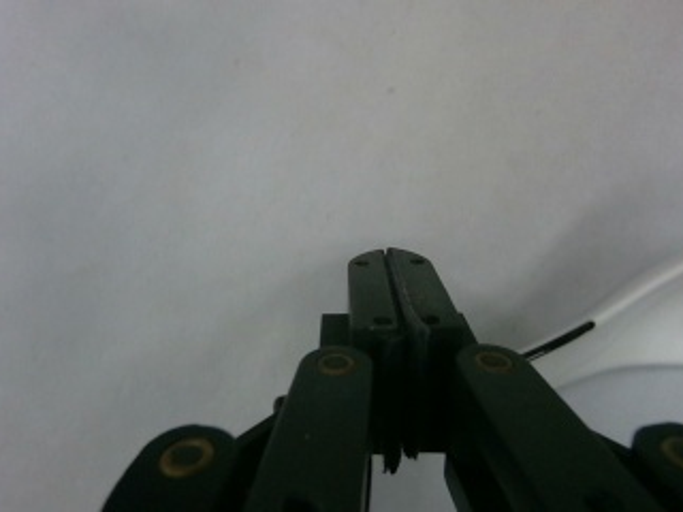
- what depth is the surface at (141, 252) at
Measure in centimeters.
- 10.8 centimeters
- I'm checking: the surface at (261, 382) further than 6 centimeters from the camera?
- yes
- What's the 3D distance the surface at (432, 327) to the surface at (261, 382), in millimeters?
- 53 millimeters
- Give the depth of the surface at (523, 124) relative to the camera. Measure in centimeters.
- 11.8 centimeters
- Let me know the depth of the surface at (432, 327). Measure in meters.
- 0.071 meters
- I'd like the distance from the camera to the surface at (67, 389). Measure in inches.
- 4.1 inches
